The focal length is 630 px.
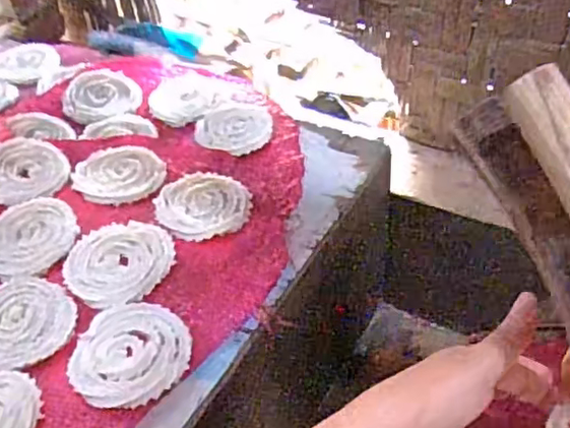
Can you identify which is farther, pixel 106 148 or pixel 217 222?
pixel 106 148

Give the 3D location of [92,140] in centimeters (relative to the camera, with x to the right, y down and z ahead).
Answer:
(-18.7, -7.1, 62.6)

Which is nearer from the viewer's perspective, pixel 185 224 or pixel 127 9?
pixel 185 224

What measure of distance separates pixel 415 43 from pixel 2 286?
53.2 cm

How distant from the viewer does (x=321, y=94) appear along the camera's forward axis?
0.94 m

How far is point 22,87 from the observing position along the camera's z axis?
28.32 inches

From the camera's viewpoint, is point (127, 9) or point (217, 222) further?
point (127, 9)

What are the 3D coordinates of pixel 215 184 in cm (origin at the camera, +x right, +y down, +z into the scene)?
(-6.1, -2.6, 56.1)

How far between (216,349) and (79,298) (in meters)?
0.11

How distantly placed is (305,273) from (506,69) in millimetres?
371

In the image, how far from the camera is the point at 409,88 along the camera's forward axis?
0.80m

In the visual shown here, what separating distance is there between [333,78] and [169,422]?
0.66 m

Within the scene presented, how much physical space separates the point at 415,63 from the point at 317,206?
1.027 feet

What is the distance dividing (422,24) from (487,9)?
8.4cm

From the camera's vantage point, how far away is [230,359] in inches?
17.61

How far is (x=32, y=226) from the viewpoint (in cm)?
53.1

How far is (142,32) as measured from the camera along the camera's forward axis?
1.05 meters

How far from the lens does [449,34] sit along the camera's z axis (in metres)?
0.73

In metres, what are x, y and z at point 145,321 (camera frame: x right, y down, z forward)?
(-0.101, 0.078, 0.456)

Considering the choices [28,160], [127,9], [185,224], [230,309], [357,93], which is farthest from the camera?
[127,9]

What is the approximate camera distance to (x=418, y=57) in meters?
0.77

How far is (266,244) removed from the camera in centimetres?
51.8

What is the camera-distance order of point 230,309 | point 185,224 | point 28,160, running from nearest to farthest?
point 230,309
point 185,224
point 28,160
